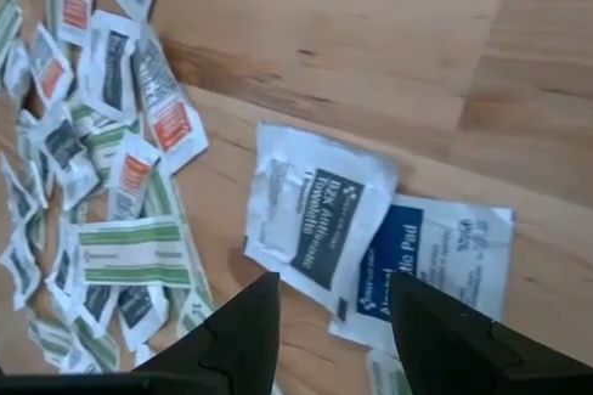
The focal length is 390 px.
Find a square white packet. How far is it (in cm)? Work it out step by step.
Location: (54, 134)
Opposite edges: (45, 116), (83, 199)
Apparent size = sqrt((83 - 45)**2 + (199 - 116)**2) = 91 px
Physical size ~ 5.7 cm
Depth = focal length * physical size / apparent size = 390 * 5.7 / 91 = 24.4 cm
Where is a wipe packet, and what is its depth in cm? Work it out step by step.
Location: (323, 184)
Opposite edges: (283, 277), (334, 139)
Apparent size = sqrt((334 - 283)**2 + (277 - 139)**2) = 147 px
Physical size ~ 5.3 cm
Depth = focal length * physical size / apparent size = 390 * 5.3 / 147 = 14.1 cm
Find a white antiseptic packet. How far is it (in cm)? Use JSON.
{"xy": [169, 108], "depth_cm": 17.9}
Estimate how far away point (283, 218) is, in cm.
14.4
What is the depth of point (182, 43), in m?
0.171
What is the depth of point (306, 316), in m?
0.144
